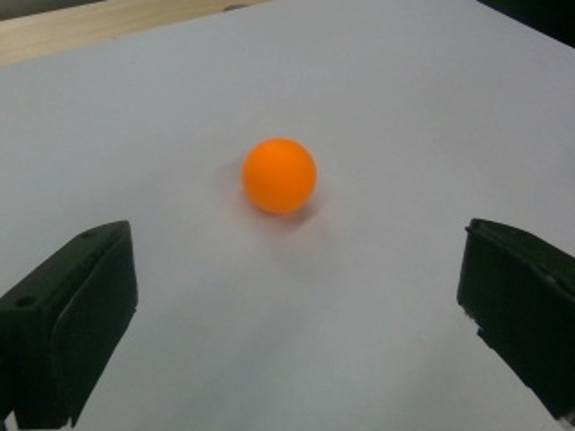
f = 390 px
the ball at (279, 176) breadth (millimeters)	39
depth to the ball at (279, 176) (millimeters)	195
